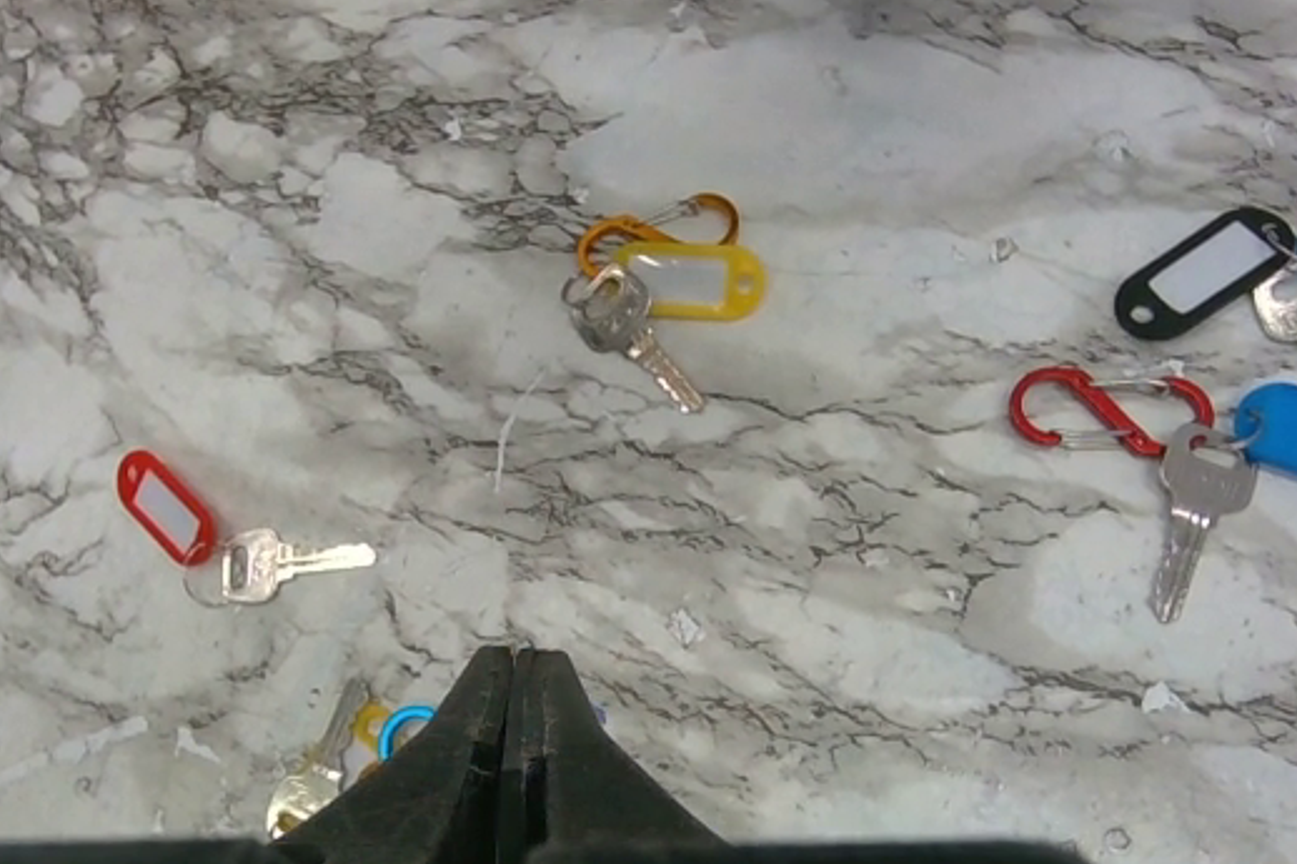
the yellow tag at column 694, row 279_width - 22 mm
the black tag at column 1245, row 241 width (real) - 21 mm
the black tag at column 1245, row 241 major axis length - 49 mm
